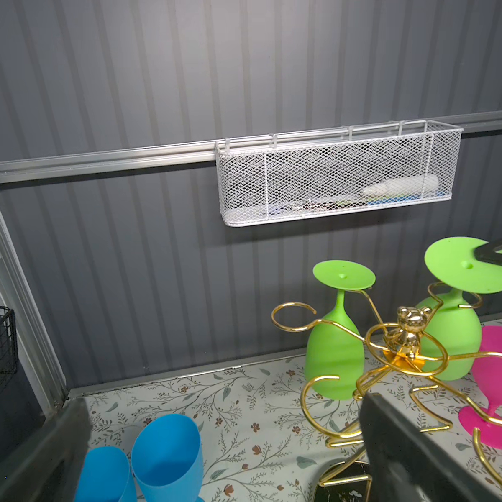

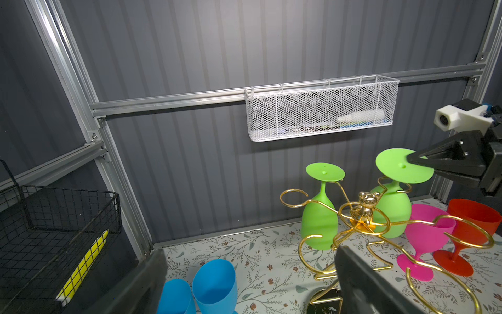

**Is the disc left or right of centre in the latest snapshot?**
Right.

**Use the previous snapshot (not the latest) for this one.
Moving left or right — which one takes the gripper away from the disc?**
Left.

